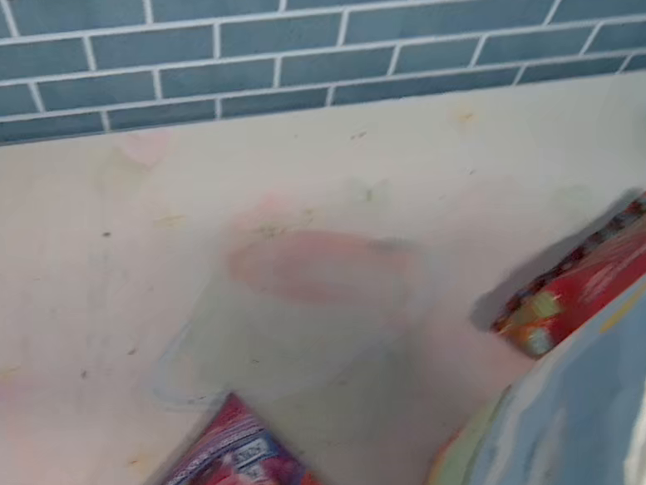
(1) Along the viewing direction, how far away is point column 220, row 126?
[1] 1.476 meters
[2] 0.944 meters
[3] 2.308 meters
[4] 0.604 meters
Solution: [4] 0.604 meters
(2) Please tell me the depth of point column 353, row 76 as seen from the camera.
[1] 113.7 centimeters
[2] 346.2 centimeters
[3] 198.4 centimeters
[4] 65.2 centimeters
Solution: [4] 65.2 centimeters
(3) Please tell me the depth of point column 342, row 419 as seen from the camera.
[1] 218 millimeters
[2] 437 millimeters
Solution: [2] 437 millimeters
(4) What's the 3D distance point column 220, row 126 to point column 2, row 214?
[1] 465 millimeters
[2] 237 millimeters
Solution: [2] 237 millimeters
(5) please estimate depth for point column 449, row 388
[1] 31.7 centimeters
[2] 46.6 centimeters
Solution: [2] 46.6 centimeters
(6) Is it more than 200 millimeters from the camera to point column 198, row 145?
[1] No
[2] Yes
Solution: [2] Yes
